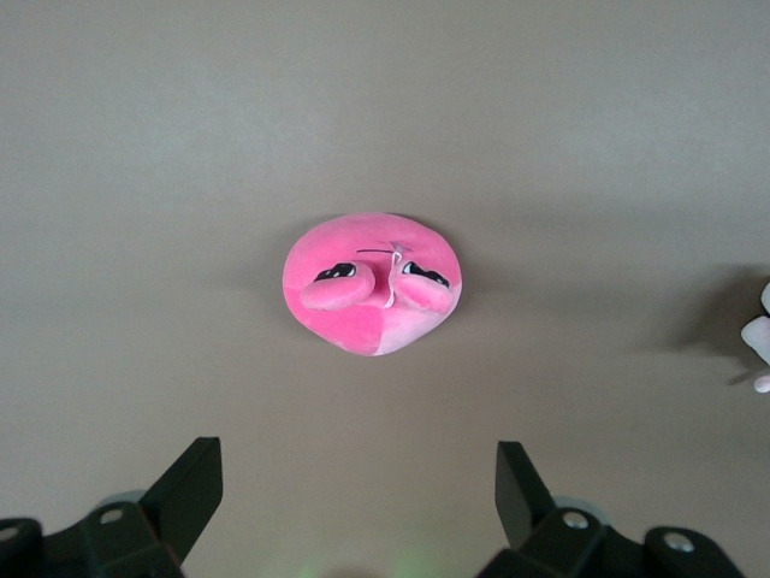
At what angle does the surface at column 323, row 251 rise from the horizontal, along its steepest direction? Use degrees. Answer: 48
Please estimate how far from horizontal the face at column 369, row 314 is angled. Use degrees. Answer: 20
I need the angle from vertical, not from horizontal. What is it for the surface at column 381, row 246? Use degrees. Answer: 16
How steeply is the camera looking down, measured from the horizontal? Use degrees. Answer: 77
